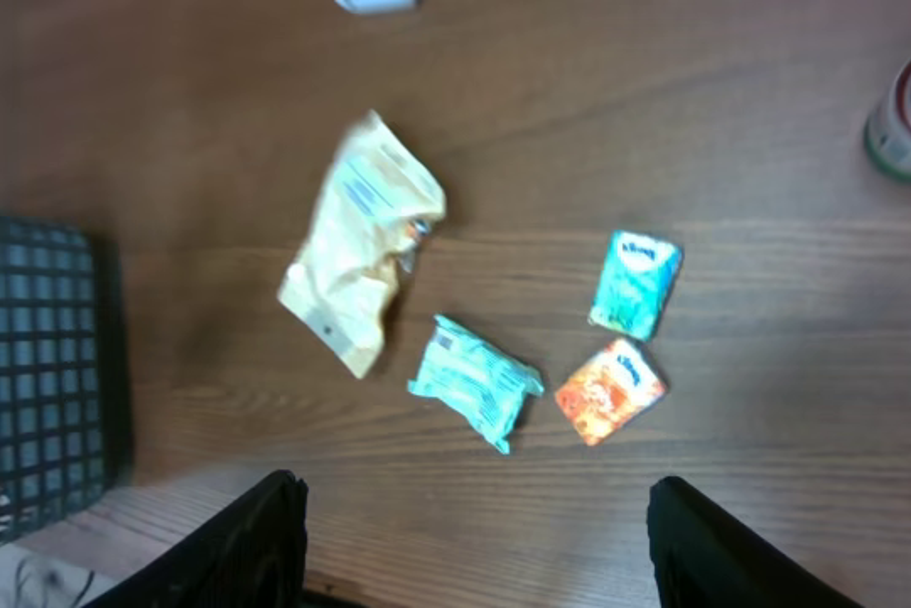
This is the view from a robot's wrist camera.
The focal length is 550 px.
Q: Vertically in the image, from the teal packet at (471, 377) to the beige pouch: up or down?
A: Up
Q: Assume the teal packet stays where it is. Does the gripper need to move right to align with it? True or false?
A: False
